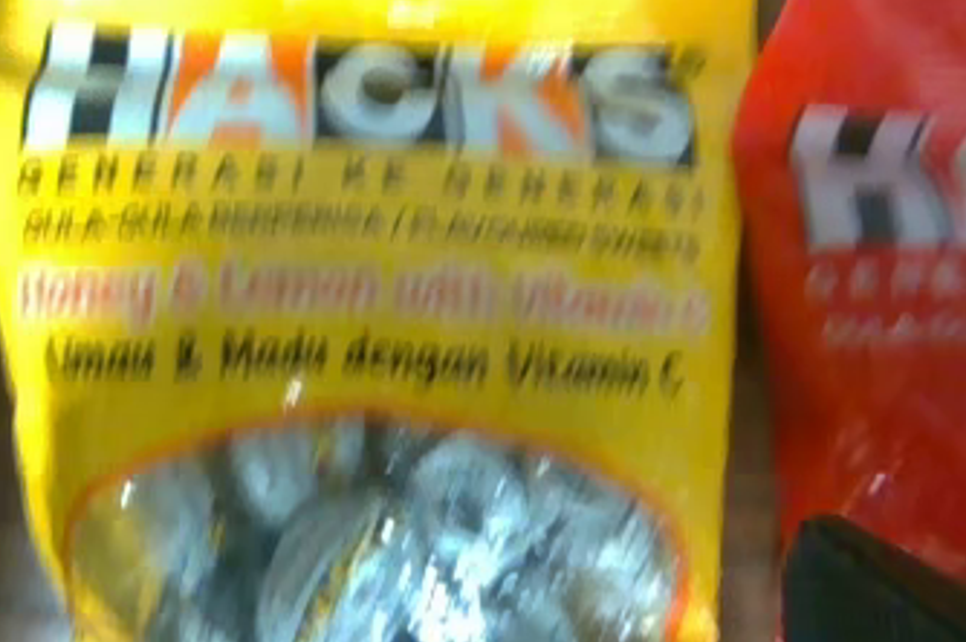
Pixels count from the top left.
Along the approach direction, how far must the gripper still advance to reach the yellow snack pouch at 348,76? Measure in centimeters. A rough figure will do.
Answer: 5 cm.
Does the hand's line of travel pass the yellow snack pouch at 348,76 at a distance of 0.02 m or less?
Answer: No.
